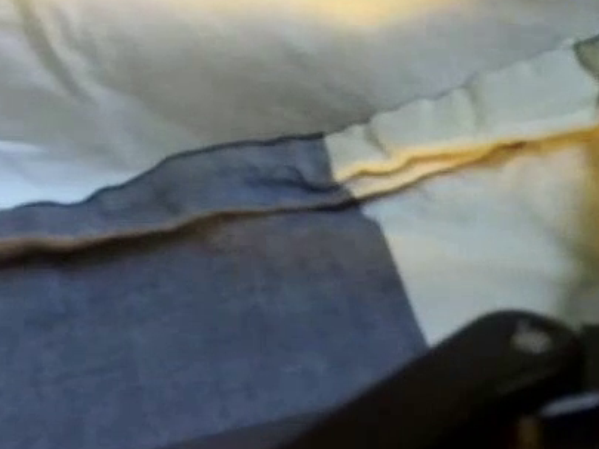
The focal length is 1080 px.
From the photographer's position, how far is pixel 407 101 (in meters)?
0.21

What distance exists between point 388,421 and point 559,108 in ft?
0.33

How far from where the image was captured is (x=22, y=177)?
0.24 meters

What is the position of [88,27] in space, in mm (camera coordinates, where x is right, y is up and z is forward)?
(-40, 38, 217)

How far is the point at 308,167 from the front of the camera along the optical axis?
8.25 inches

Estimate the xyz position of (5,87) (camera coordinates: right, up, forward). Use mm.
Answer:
(-57, 28, 229)

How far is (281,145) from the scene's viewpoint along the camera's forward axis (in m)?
0.22

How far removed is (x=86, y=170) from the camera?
0.23m

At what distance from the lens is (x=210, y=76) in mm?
214

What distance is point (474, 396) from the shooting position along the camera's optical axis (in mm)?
110

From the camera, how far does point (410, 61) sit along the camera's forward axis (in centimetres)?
20.1

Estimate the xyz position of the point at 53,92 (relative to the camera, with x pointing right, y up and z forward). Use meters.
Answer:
(-0.047, 0.027, 0.226)

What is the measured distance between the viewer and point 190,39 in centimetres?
21.2
